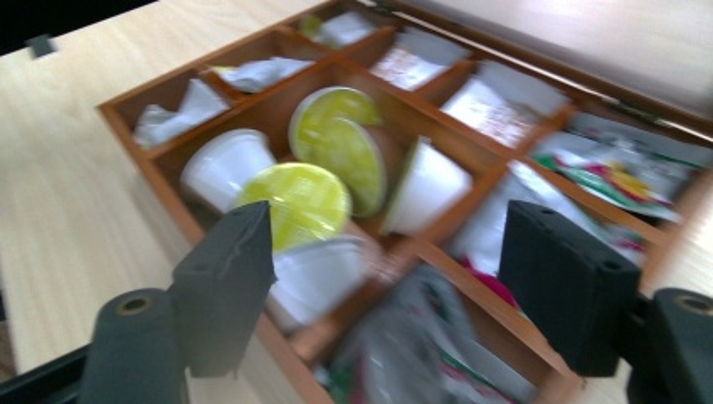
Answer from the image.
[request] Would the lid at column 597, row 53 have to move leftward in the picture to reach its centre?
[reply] yes
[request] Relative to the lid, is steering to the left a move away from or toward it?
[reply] away from
